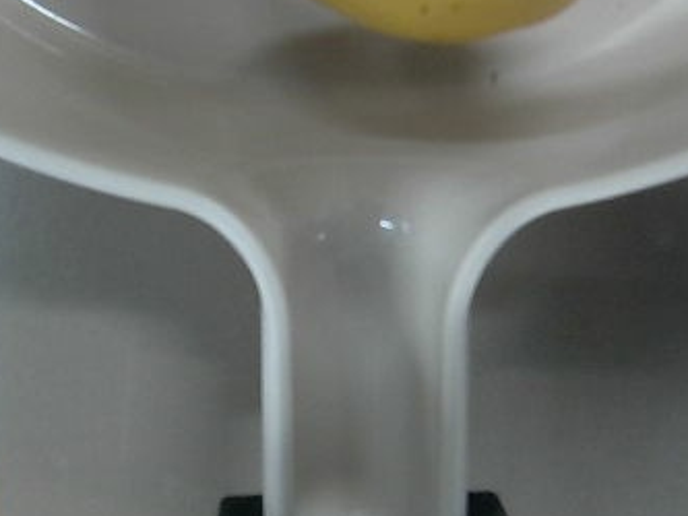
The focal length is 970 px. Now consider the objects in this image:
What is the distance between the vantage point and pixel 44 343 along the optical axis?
21.3cm

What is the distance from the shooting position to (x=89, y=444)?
0.721 feet

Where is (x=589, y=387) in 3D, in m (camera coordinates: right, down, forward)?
(0.054, 0.029, 0.216)

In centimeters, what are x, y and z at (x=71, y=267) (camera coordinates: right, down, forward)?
(-5.9, 0.2, 20.8)

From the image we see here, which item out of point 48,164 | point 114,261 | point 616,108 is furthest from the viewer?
point 114,261

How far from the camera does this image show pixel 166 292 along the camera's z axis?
0.21m

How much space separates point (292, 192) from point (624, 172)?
5.1 centimetres

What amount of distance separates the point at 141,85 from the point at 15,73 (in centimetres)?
2.4

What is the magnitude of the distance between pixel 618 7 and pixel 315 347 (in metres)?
0.09

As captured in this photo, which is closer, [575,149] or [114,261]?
[575,149]

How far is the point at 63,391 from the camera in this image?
8.51 inches

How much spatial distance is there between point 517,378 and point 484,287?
23 mm

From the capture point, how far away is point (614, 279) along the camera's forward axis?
0.687 ft

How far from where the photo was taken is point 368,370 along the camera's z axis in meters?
0.15

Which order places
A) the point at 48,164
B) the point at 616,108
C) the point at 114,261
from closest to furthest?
the point at 48,164, the point at 616,108, the point at 114,261

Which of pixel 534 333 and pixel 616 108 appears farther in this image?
pixel 534 333

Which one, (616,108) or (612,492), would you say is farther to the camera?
(612,492)

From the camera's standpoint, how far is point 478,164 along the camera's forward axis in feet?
0.51

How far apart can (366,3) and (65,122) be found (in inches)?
2.31

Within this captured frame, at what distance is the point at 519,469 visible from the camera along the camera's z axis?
8.72 inches

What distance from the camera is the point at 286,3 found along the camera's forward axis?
187 millimetres

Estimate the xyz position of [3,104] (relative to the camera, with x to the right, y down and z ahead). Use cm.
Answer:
(-5.8, -2.6, 16.3)

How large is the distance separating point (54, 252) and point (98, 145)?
50mm
